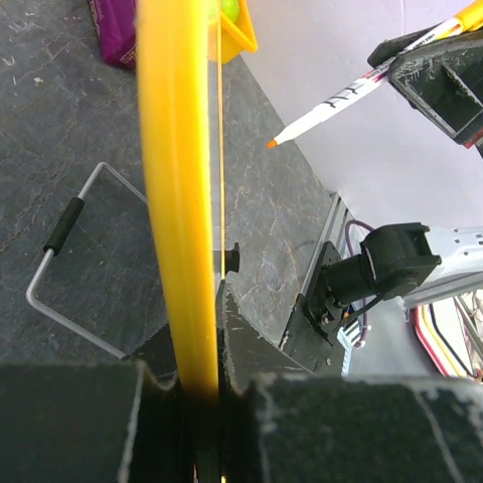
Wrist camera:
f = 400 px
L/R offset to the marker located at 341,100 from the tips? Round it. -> right by 0.08 m
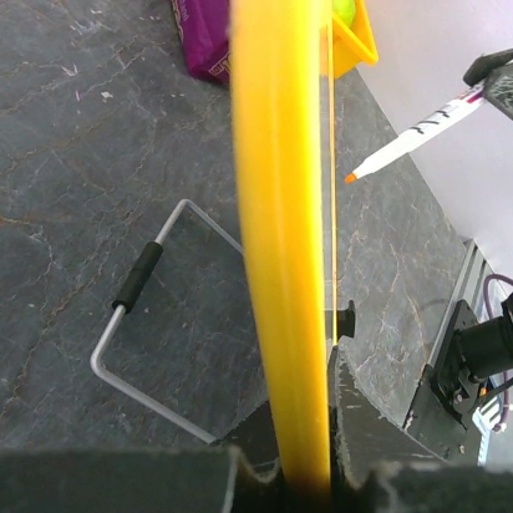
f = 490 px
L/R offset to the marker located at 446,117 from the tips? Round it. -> right by 0.07 m
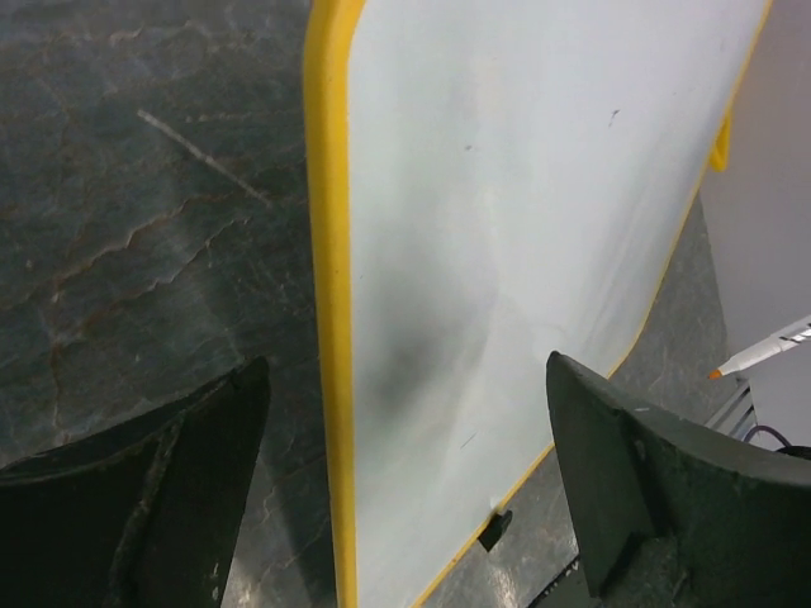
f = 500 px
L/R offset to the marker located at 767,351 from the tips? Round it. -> right by 0.18 m
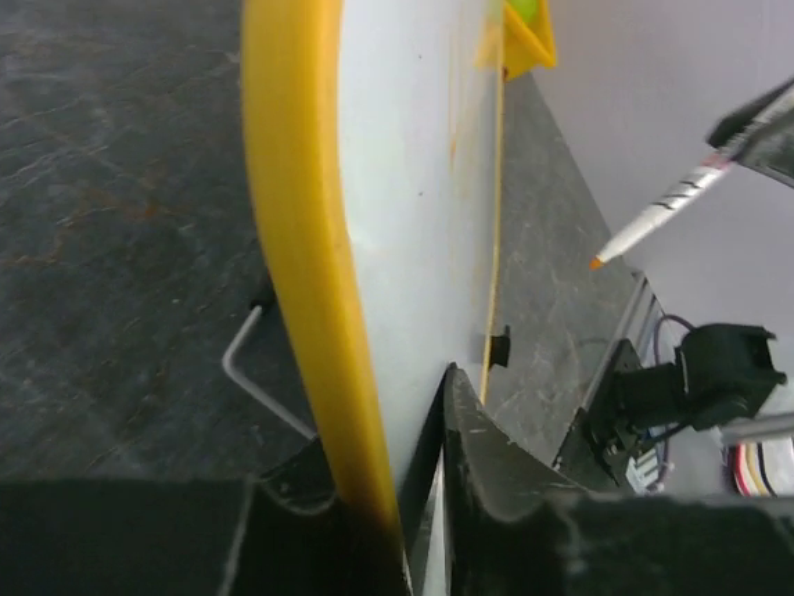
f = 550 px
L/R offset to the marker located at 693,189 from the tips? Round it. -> right by 0.13 m
